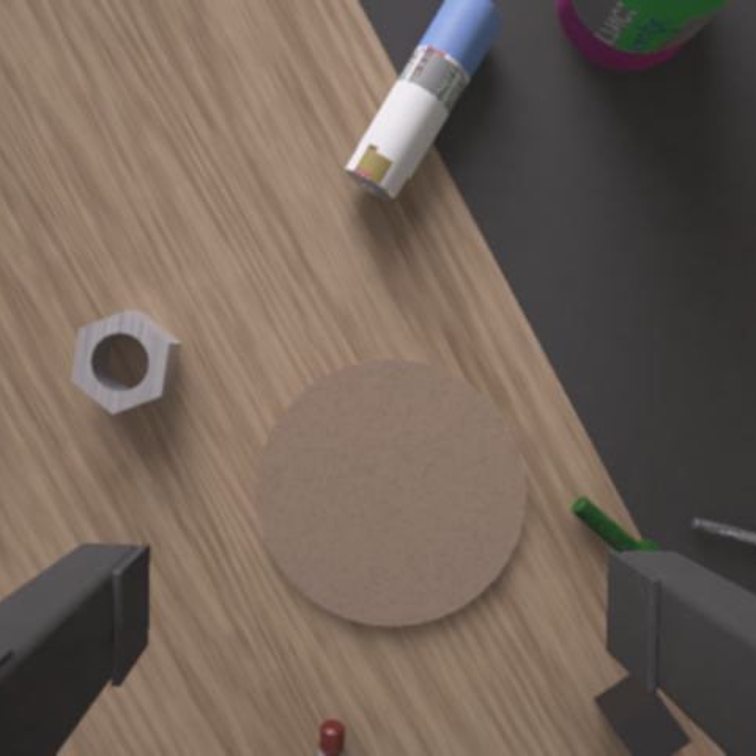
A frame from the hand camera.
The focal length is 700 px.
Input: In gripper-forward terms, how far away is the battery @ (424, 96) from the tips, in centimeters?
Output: 9.2 cm.
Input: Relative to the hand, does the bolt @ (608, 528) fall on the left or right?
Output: Right, I think.
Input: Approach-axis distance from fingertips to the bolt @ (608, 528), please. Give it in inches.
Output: Still 4.1 in.
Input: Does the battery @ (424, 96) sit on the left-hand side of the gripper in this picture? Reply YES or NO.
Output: NO.
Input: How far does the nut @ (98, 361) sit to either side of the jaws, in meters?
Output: It comes to 0.094 m to the left.
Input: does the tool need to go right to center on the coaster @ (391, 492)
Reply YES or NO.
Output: YES.
